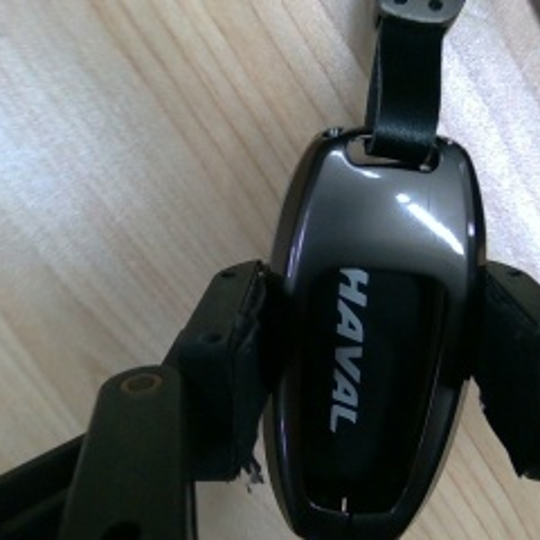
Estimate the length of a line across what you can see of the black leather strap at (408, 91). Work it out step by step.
Actual span ≈ 1.1 cm
Edges: (371, 86), (438, 95)
Span in the image = √((438 − 371)² + (95 − 86)²) = 68 px
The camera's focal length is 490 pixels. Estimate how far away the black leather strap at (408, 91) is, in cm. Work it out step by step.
Depth = focal length × actual span / span in the image = 490 × 1.1 / 68 = 7.9 cm
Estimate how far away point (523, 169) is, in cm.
12.0
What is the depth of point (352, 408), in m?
0.09
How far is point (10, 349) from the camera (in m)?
0.13
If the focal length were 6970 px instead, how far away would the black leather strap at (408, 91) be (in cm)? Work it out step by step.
Depth = focal length × actual span / span in the image = 6970 × 1.1 / 68 = 112.8 cm
